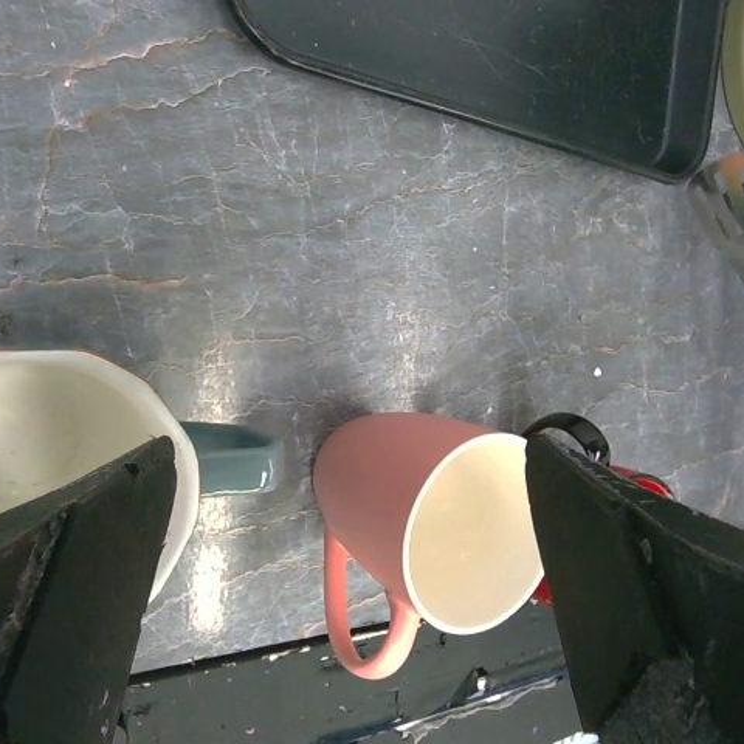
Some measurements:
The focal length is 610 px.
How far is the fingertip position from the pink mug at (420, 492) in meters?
0.081
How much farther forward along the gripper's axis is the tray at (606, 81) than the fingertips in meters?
0.315
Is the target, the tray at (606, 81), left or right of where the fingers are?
right
